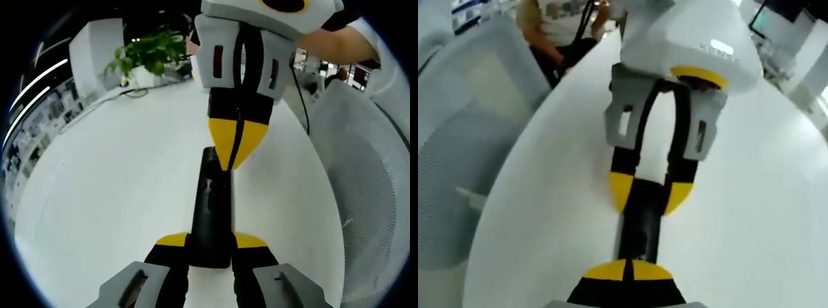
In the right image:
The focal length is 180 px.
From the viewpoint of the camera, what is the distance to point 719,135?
0.257m

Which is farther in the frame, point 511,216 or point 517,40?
point 517,40

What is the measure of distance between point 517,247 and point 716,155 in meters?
0.285

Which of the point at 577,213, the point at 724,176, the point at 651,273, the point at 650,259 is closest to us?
the point at 651,273

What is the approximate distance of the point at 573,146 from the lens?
0.685 ft

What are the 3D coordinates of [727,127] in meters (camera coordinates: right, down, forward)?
(0.185, -0.052, 0.272)

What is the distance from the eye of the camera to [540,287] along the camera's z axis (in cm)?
12.3

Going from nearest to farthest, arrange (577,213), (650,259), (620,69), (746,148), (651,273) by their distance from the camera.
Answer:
(651,273) < (620,69) < (650,259) < (577,213) < (746,148)

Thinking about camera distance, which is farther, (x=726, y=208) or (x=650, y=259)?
(x=726, y=208)

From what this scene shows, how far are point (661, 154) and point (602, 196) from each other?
9.3 centimetres

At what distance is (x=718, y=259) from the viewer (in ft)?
0.519

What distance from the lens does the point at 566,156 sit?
0.658 feet

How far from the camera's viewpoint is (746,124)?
0.292 m

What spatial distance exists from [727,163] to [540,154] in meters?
0.260

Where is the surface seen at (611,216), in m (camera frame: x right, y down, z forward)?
(-0.012, 0.065, 0.172)

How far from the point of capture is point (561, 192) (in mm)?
178

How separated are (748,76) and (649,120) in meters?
0.192

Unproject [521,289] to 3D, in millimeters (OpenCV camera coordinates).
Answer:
(-108, 135, 117)

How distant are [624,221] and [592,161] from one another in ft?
0.257

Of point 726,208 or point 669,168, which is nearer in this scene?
point 669,168

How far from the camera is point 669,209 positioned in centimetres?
16.7

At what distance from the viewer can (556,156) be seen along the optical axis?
0.199m

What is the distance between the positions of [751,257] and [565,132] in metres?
0.307
